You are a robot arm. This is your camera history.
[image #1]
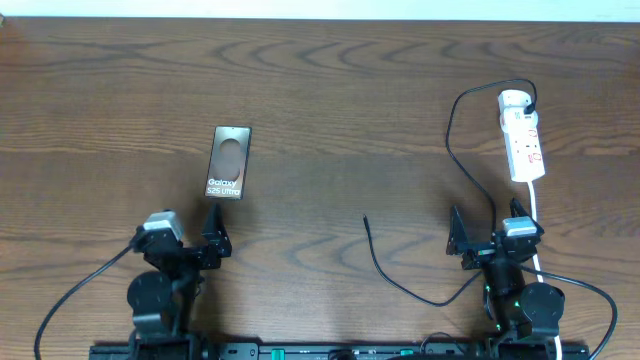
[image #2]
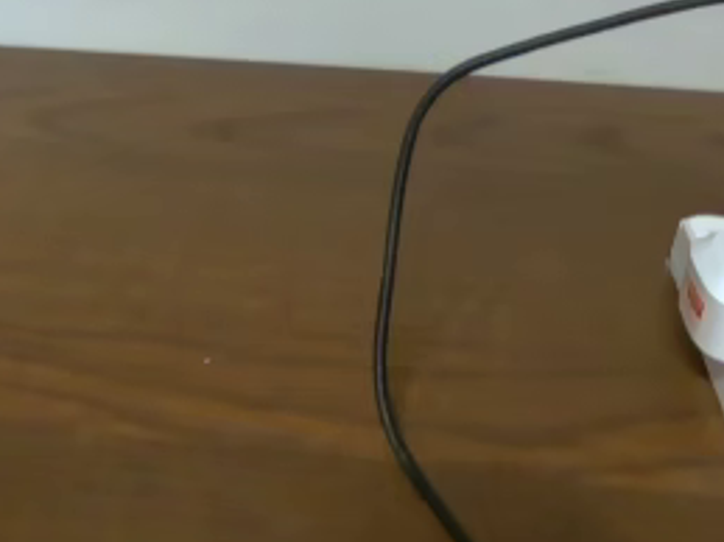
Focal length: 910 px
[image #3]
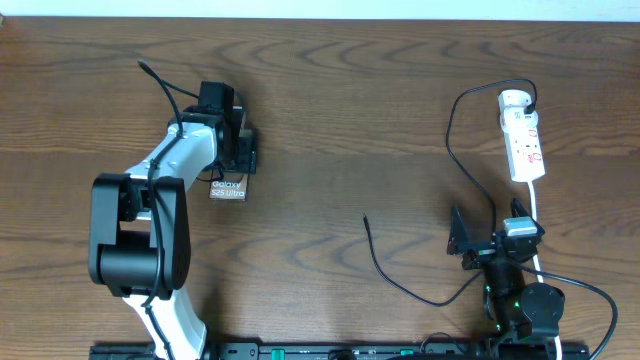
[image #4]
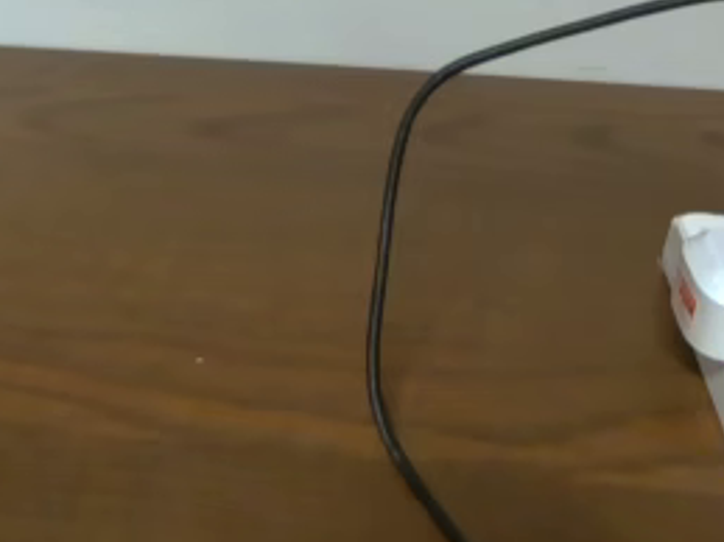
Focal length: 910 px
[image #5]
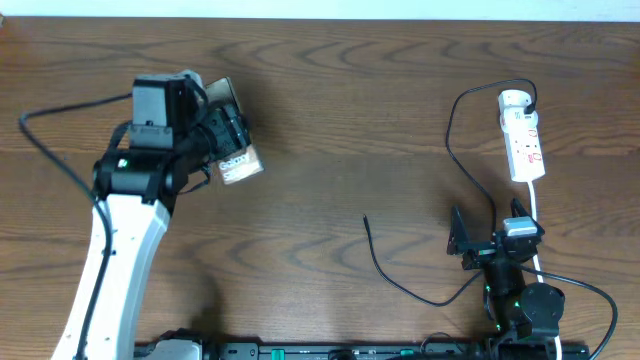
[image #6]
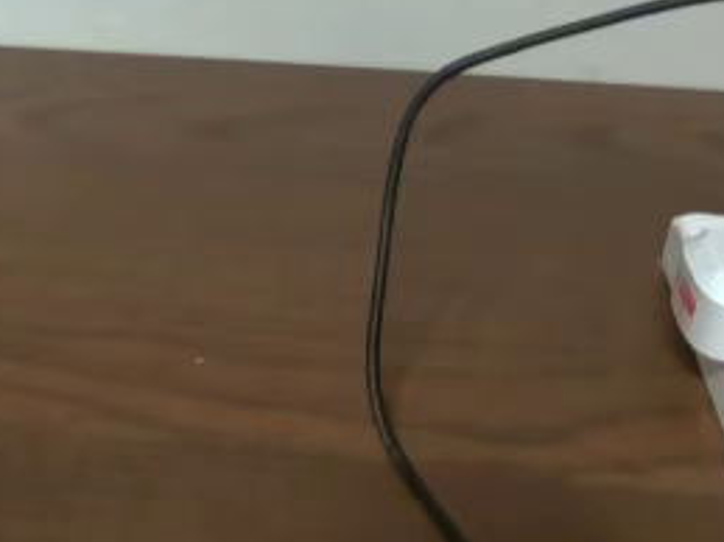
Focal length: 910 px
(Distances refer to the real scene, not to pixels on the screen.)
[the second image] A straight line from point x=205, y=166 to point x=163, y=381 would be 17 centimeters long.
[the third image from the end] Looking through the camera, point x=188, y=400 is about 35 centimeters away.
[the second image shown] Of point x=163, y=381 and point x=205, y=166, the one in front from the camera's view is point x=163, y=381.
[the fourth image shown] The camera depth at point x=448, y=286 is 41 centimeters.
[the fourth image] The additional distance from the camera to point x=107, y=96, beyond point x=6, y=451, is 24 centimeters.
